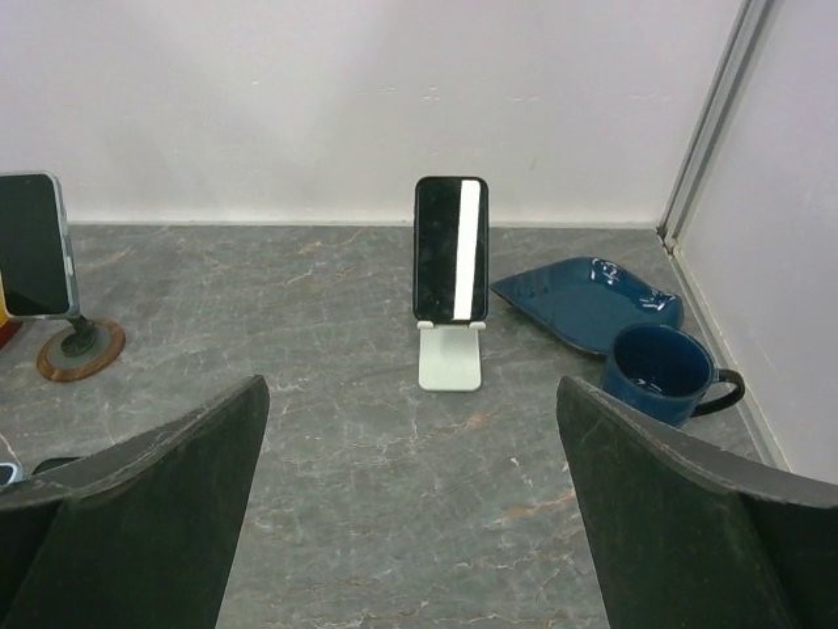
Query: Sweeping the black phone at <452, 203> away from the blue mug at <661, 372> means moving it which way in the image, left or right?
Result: left
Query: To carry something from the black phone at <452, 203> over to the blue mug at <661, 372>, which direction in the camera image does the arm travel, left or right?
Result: right
